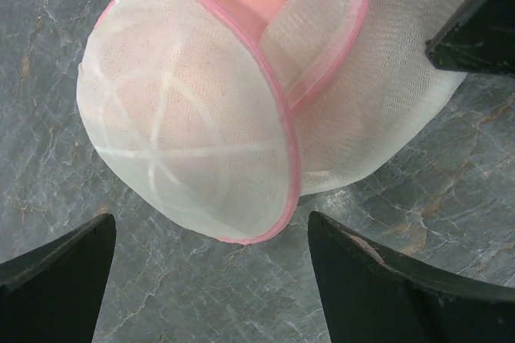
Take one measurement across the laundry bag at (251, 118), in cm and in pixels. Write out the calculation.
True span ≈ 19.4 cm
Edge pixels: (82, 118), (430, 118)
Span in pixels = 430 − 82 = 348 px
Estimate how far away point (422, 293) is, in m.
0.068
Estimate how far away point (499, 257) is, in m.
0.158
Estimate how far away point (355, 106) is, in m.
0.152
